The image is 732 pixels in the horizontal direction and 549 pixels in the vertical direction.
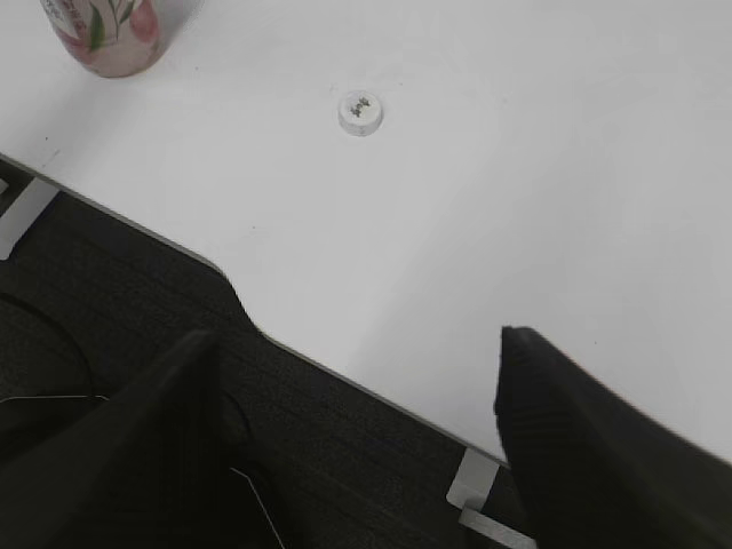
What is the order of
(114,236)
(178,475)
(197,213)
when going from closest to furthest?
(178,475) → (197,213) → (114,236)

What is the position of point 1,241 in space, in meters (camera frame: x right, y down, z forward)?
(-0.732, -0.024, 1.129)

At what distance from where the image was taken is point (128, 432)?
0.259 ft

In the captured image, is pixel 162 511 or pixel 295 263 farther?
pixel 295 263

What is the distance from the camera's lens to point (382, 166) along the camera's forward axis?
1.232 feet

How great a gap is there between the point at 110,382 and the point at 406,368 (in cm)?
90.9

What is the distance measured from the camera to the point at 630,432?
0.262 ft

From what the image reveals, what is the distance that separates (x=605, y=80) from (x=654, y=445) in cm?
38.5

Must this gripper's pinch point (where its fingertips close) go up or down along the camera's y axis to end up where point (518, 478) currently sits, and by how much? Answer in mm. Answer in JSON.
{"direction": "down", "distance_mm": 18}

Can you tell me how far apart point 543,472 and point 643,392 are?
0.879 feet

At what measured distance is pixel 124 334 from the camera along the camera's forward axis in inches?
43.09

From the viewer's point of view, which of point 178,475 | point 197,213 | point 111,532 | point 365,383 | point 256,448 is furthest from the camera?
point 256,448

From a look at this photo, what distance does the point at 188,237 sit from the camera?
0.35 m

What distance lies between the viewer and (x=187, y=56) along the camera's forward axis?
0.40 metres

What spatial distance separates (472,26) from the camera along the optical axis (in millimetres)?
420

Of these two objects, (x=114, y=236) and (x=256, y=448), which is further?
(x=114, y=236)

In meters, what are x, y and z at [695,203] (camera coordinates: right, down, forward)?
(0.216, -0.033, 0.373)

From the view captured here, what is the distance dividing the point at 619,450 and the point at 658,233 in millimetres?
330

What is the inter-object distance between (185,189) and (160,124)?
53mm

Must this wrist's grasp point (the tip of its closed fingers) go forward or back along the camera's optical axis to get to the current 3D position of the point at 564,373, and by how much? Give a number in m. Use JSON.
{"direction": "back", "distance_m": 0.024}

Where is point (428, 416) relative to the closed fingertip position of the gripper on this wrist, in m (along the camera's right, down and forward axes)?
(0.035, 0.067, 0.198)

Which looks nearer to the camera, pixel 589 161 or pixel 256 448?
pixel 589 161

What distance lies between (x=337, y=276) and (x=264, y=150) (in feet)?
0.33

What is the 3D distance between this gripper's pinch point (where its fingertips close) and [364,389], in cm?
21.9

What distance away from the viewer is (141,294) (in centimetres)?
112.3

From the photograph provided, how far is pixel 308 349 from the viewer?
33.2cm

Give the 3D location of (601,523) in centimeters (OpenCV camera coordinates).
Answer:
(3.1, 3.6, 7.6)
